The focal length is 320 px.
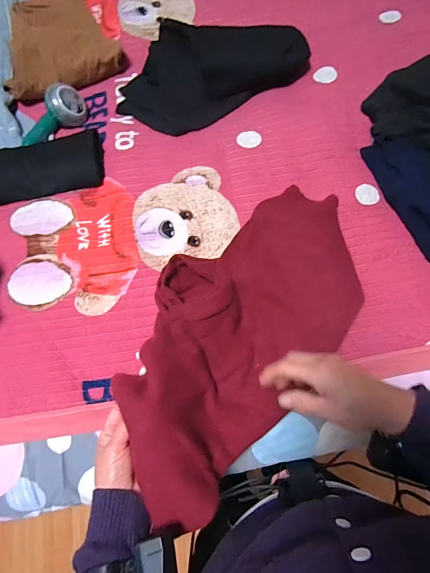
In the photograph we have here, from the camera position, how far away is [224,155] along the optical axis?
57.5 cm

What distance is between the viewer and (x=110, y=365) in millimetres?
462

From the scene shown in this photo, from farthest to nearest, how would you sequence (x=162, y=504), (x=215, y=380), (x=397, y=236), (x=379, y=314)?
(x=397, y=236)
(x=379, y=314)
(x=215, y=380)
(x=162, y=504)

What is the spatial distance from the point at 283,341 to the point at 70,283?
0.34m

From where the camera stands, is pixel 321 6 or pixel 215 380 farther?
pixel 321 6

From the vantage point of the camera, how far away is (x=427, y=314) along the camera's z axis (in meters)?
0.47

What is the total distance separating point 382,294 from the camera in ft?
1.59

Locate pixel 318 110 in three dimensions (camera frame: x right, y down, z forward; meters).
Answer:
(0.199, -0.339, 0.608)

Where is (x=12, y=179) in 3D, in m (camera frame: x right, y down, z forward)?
(-0.344, -0.182, 0.536)

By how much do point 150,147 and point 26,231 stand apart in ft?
0.86

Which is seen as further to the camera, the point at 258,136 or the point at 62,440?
the point at 258,136

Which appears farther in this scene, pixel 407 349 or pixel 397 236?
pixel 397 236

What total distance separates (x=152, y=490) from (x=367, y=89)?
0.76 m

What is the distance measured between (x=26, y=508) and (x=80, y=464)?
9.8 centimetres

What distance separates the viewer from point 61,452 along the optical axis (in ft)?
1.42

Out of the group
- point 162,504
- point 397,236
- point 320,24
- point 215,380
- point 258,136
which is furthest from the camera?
point 320,24

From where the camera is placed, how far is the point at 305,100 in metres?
0.62

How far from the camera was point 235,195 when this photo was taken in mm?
553

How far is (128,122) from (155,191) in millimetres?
178

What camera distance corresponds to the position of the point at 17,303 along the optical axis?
48.7 centimetres

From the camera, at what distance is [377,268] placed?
0.51m

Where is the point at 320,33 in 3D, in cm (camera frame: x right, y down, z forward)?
(22.8, -54.5, 68.1)

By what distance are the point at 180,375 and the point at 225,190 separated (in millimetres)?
330
